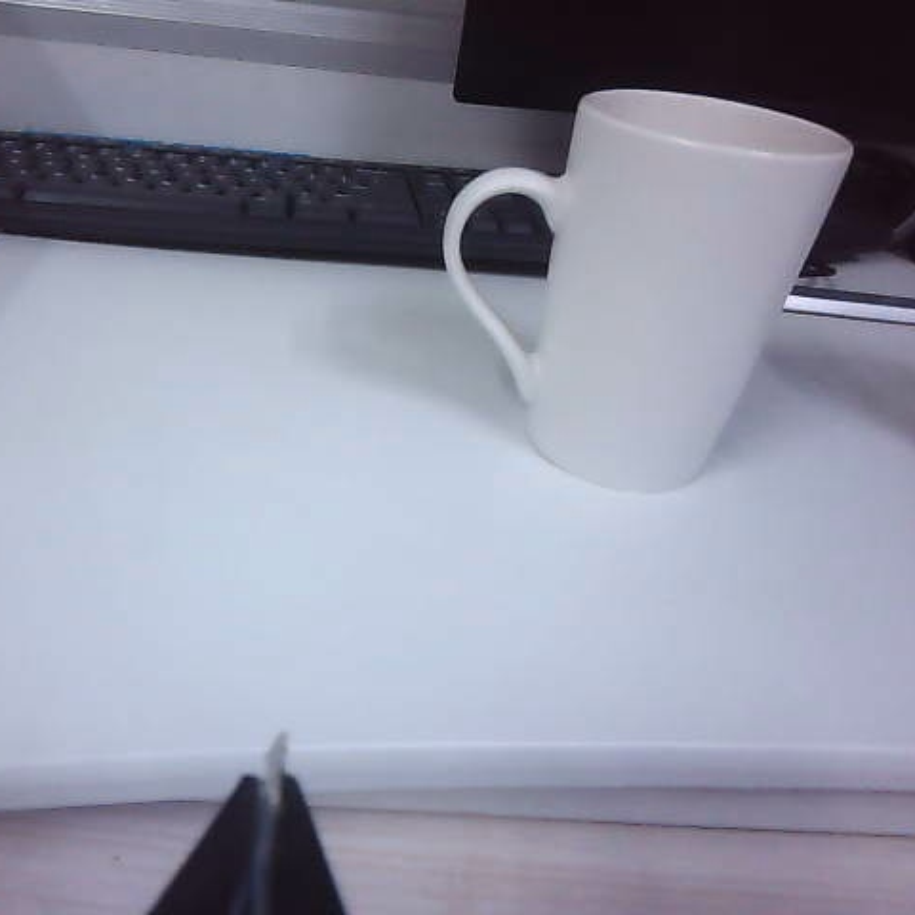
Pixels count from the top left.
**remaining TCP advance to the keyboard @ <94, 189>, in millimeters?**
409 millimeters.

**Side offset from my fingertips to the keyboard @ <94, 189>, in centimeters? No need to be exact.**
13 centimeters to the left.

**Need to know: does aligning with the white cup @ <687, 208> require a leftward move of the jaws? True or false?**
False.

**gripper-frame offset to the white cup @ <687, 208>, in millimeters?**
99 millimeters to the right; 23 millimeters up; 182 millimeters forward.

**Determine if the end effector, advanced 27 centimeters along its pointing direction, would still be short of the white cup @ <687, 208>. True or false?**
False.

